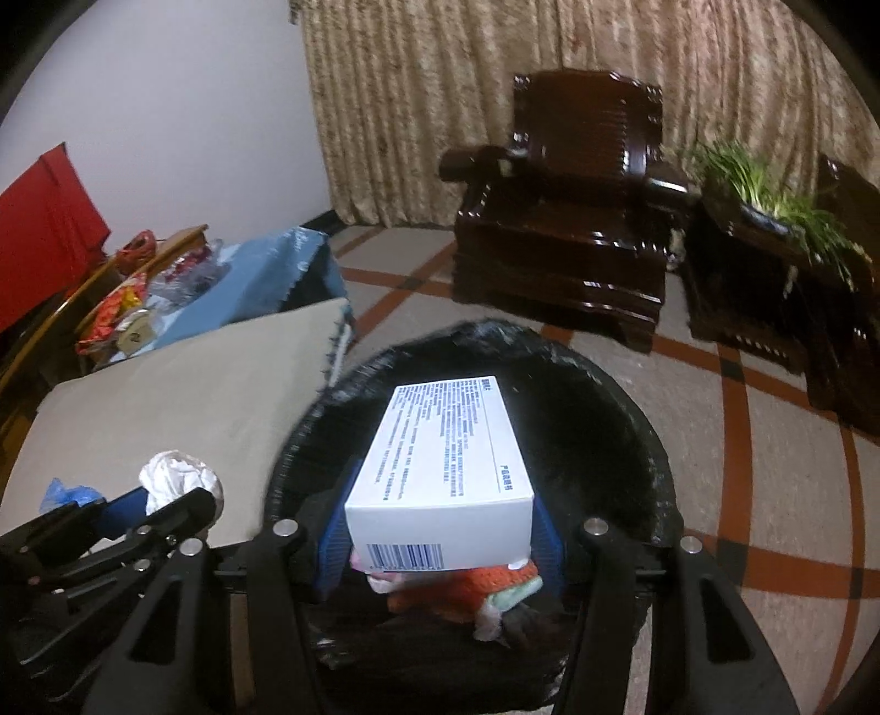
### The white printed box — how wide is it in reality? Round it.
0.05 meters

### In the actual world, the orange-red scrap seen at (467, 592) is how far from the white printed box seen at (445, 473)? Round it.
0.25 meters

